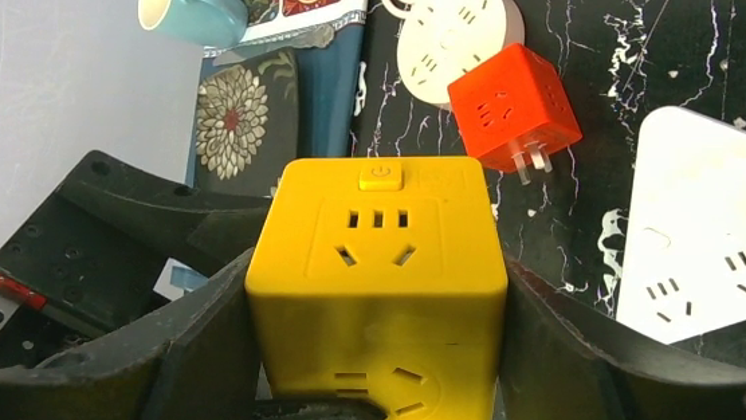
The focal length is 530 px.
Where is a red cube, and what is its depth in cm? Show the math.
Location: (514, 124)
Edge pixels: (487, 60), (538, 168)
Apparent size = sqrt((538 - 487)^2 + (168 - 60)^2) = 119 px
Physical size ≈ 7.7 cm
Depth = focal length * physical size / apparent size = 530 * 7.7 / 119 = 34.3 cm
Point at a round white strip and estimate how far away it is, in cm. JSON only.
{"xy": [458, 36], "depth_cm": 39.6}
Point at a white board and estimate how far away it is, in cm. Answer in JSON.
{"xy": [714, 224], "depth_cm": 26.6}
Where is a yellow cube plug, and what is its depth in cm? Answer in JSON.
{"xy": [379, 285], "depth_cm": 11.4}
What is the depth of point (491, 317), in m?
0.116
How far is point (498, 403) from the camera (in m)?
0.369
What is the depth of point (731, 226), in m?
0.261
